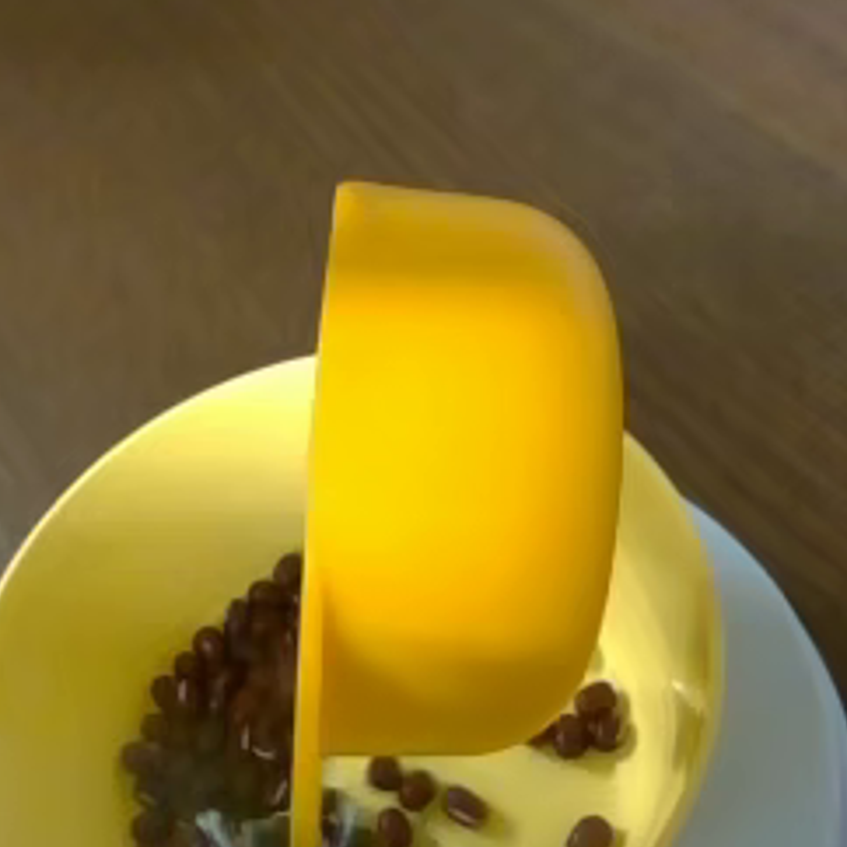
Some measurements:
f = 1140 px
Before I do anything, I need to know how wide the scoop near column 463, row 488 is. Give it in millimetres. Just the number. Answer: 28
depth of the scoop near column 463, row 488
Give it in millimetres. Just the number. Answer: 101
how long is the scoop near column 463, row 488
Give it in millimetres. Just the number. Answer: 56
